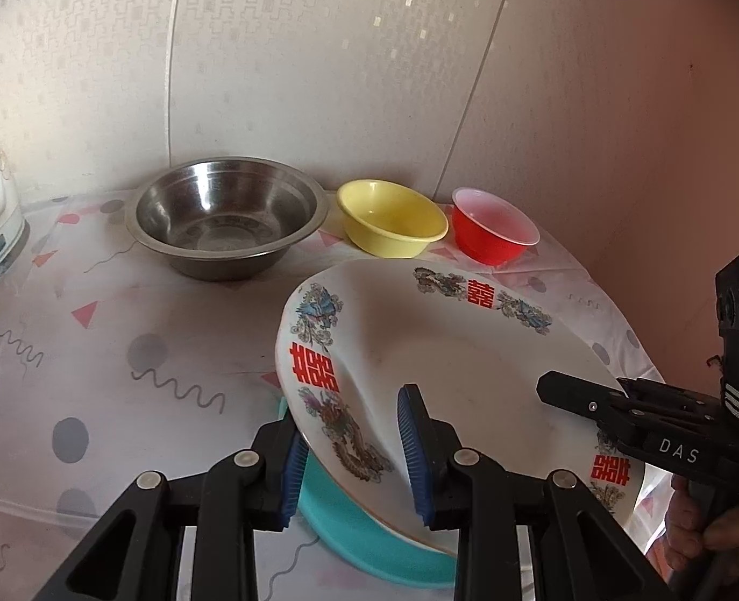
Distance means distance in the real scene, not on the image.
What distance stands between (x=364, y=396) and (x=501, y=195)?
54.0 cm

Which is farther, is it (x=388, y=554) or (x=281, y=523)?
(x=388, y=554)

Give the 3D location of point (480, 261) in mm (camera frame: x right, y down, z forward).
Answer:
(129, -45, 370)

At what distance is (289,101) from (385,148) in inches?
5.88

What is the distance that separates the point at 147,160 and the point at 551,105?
0.617 metres

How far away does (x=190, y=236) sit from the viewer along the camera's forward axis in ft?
0.912

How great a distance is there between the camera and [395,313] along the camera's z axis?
0.617 feet

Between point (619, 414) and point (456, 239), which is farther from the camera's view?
point (456, 239)

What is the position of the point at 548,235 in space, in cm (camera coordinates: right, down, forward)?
(30.8, -11.2, 50.0)

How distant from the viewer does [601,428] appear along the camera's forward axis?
140 millimetres

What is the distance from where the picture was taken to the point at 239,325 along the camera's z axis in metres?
0.224

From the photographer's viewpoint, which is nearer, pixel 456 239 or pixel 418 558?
pixel 418 558

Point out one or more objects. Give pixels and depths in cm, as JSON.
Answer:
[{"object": "decorated plate", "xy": [443, 362], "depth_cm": 18.2}]

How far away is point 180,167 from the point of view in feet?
0.869

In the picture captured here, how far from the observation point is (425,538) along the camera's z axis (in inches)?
2.91

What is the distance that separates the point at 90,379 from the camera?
15.6cm

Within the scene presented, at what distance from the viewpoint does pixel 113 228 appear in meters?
0.259

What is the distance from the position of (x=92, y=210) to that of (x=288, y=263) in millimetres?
255
